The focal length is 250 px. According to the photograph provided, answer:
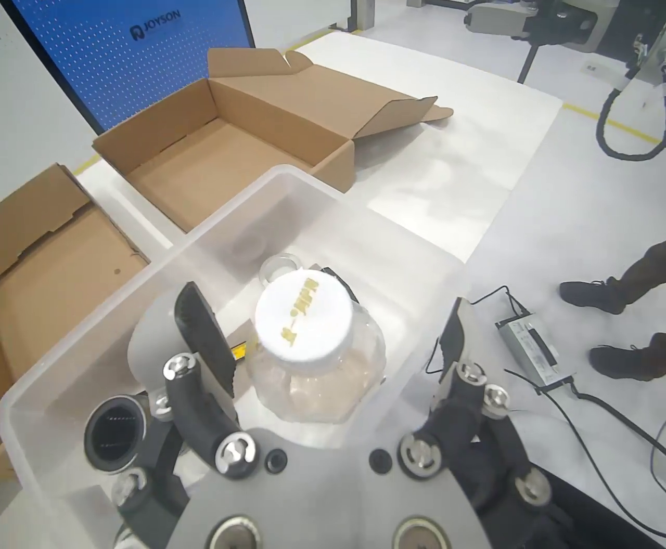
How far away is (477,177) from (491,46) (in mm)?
3342

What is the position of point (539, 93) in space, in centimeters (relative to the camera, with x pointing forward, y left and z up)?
(46.2, -42.9, 39.1)

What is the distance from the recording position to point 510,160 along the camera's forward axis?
0.368 metres

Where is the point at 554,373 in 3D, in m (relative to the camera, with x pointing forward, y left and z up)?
(0.814, -0.780, -0.301)

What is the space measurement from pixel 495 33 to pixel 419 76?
38.0cm

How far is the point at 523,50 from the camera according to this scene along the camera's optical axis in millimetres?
2251

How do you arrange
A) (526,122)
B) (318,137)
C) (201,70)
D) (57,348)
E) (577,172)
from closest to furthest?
(57,348), (318,137), (526,122), (577,172), (201,70)

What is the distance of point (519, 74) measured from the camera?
2.001 m

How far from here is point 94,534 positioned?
132 millimetres

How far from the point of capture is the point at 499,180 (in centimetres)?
35.0

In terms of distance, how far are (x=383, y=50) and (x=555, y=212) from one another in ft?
4.161

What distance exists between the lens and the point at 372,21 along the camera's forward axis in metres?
2.651

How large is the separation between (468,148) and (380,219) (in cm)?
30.3

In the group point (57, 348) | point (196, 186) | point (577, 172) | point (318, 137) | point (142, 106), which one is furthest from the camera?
point (142, 106)

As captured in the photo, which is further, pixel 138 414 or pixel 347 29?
pixel 347 29

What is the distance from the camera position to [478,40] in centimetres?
236.8

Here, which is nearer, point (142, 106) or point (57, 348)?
point (57, 348)

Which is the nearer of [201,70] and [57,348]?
[57,348]

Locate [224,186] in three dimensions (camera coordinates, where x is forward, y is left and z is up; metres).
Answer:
(0.367, 0.155, 0.148)

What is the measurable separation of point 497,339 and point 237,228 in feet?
3.518

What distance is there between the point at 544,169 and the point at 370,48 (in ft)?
4.737

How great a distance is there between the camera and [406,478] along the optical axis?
0.182 ft

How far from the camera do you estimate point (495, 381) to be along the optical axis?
3.35 inches
